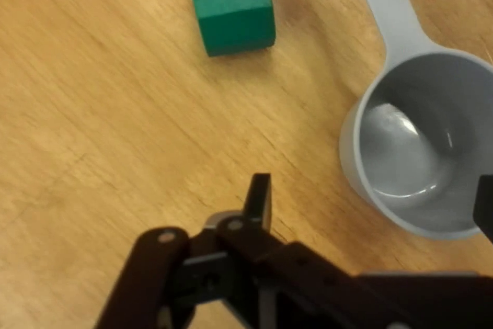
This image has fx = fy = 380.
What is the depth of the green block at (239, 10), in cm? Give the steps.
Actual size ≈ 3.6 cm
Edge pixels: (197, 18), (272, 5)
Size in the image = √((272 - 197)² + (18 - 5)²) = 76 px
Distance from the camera = focal length × actual size / size in the image = 380 × 3.6 / 76 = 18.0 cm
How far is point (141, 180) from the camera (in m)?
0.212
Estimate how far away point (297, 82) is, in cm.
22.6
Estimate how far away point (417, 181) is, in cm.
22.9
